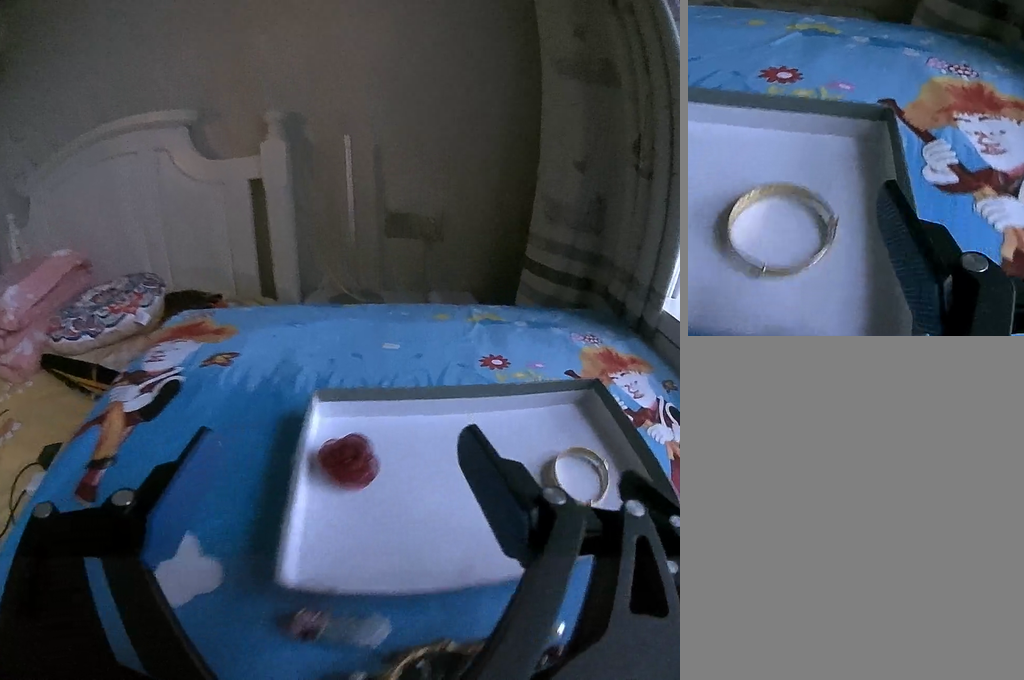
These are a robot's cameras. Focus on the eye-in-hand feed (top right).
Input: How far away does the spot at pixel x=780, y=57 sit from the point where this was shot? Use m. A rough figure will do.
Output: 0.36 meters.
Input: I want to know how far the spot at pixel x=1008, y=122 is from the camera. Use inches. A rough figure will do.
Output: 14 inches.
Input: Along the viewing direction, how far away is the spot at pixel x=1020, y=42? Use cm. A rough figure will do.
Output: 53 centimeters.
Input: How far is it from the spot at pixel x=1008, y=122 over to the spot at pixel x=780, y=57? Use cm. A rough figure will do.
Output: 24 centimeters.
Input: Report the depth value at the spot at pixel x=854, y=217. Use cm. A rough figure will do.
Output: 23 centimeters.
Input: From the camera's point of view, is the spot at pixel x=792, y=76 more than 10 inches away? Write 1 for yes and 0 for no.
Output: 1
